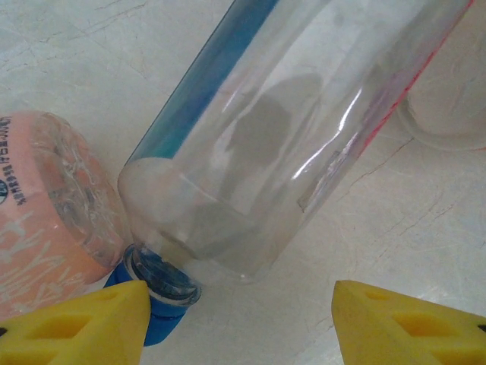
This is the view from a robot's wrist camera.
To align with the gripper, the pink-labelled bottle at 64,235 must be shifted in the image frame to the right.
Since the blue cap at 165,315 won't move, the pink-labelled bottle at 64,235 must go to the right in the image to meet it.
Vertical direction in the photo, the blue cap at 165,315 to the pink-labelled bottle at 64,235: up.
